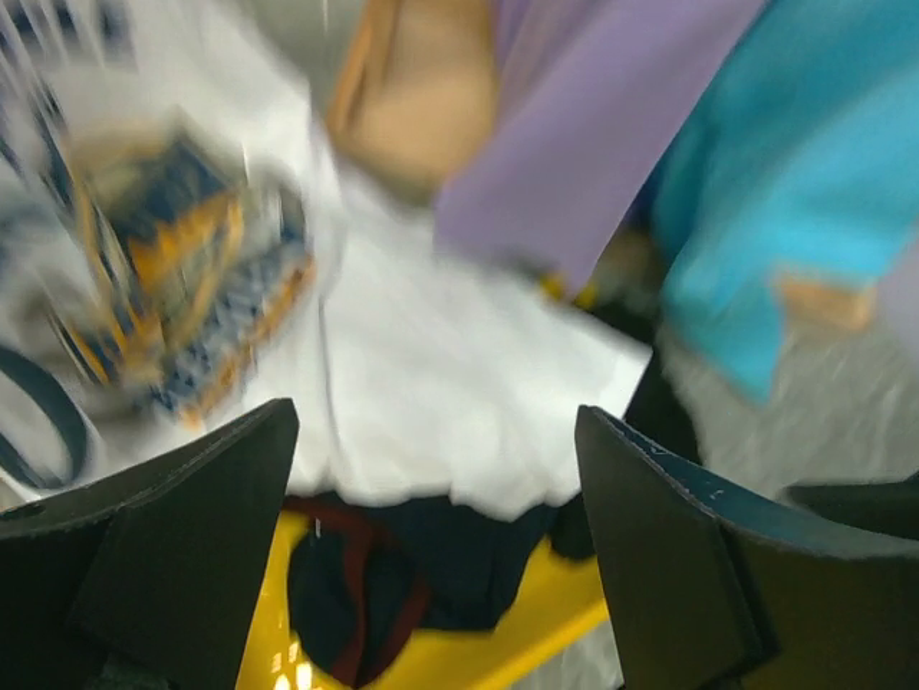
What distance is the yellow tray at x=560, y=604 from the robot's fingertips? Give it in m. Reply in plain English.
It measures 0.333 m.
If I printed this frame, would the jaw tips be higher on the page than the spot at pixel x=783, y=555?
Yes.
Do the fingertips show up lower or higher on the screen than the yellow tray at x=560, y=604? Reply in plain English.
In the image, the fingertips appear higher than the yellow tray at x=560, y=604.
